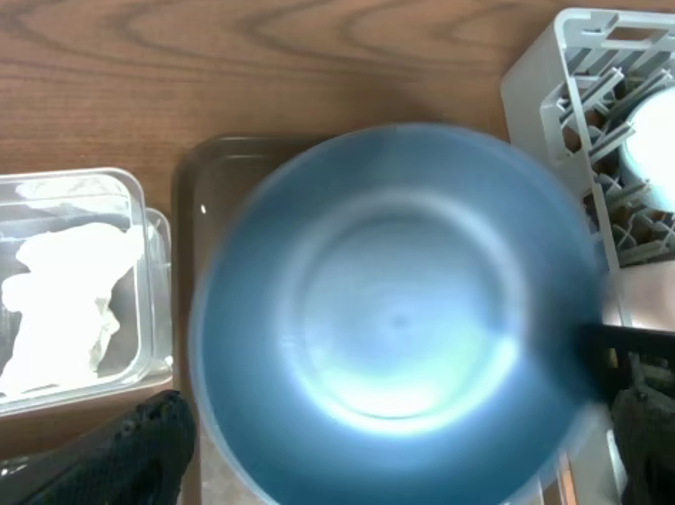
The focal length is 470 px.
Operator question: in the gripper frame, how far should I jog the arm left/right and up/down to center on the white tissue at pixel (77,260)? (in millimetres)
You'd move 230 millimetres left and 79 millimetres down.

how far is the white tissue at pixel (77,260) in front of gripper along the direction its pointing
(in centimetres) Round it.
Something like 22 centimetres.

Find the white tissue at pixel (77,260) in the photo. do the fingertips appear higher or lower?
In the photo, the fingertips appear lower than the white tissue at pixel (77,260).

